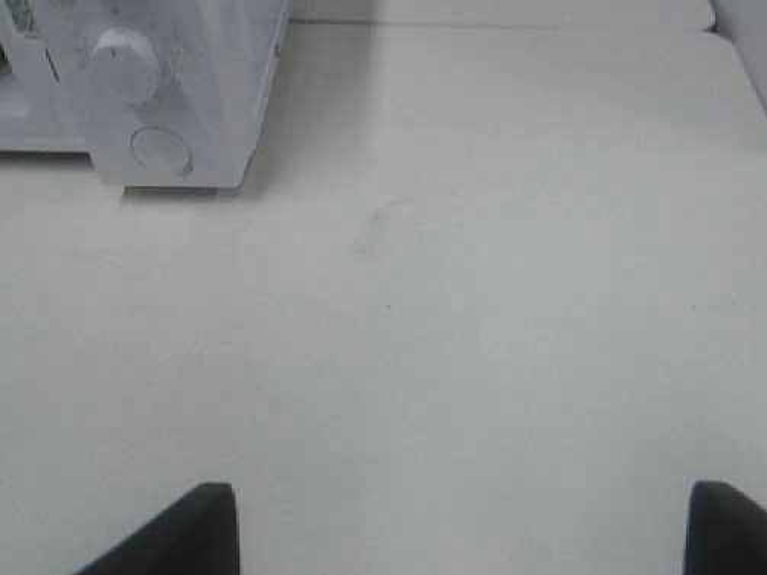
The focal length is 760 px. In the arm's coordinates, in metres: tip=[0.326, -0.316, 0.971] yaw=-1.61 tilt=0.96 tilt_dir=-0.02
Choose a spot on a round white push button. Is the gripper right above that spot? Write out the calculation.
Round white push button: pixel (159, 148)
Going straight down, the gripper lands: below the picture
Offset right in the picture ≈ -0.190 m
Offset up in the picture ≈ 0.333 m
Picture right, in the arm's axes = (cos(yaw), sin(yaw)) = (cos(-1.61), sin(-1.61)) = (-0.039, -0.999)
Picture up, in the arm's axes = (-sin(yaw), cos(yaw)) = (0.999, -0.039)
Move = offset right · picture right + offset up · picture up = -0.190 · (-0.039, -0.999) + 0.333 · (0.999, -0.039) = (0.340, 0.177) m
New position = tip + move = (0.326, -0.316) + (0.340, 0.177) = (0.666, -0.139) m
Length of the move = √(0.340² + 0.177²) = 0.383 m
Lined up (within 0.02 m)? 0.383 ≥ 0.02, so no
